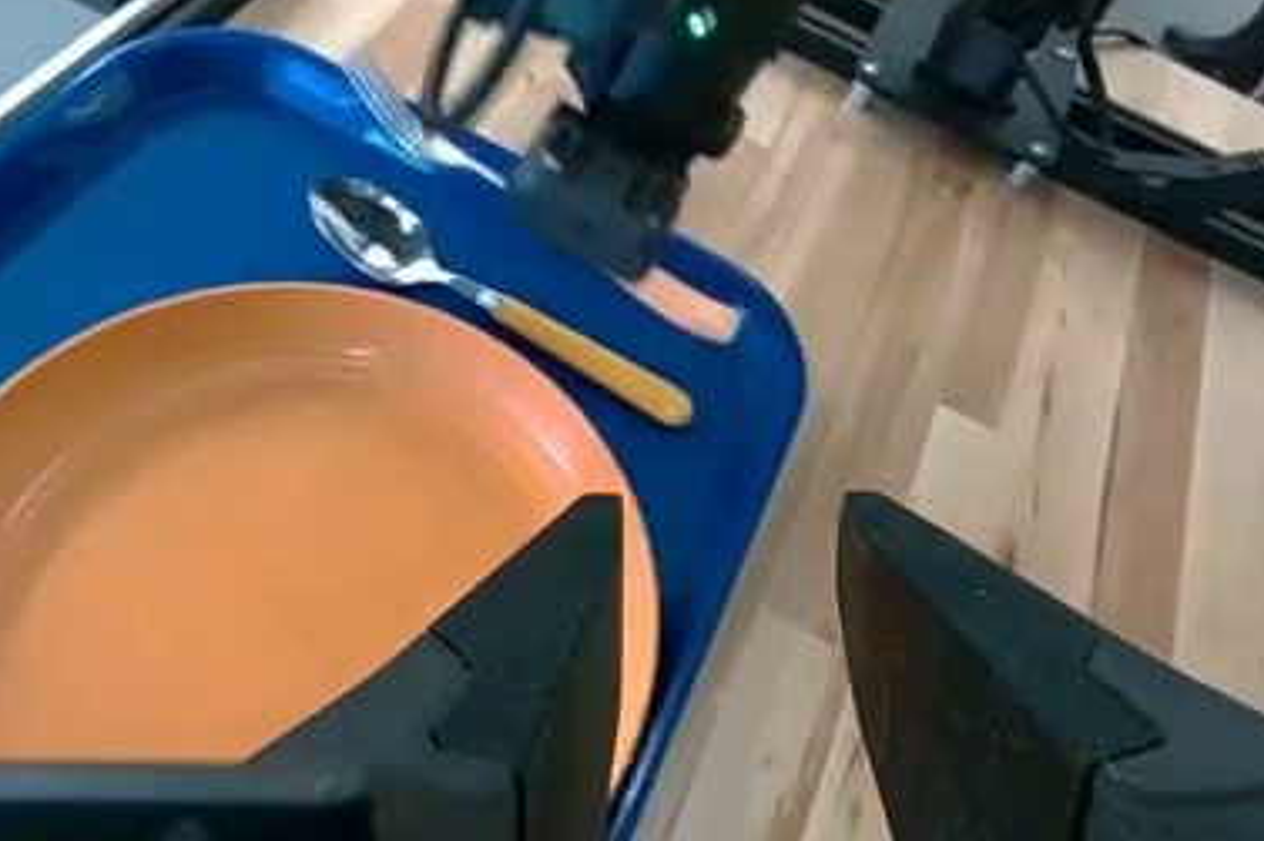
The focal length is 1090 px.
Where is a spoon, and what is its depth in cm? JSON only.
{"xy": [363, 219], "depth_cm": 49.8}
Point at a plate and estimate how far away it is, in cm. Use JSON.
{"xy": [269, 464], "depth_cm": 41.6}
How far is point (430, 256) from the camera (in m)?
0.500
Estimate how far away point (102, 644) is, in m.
0.363
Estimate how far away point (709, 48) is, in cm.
34.8
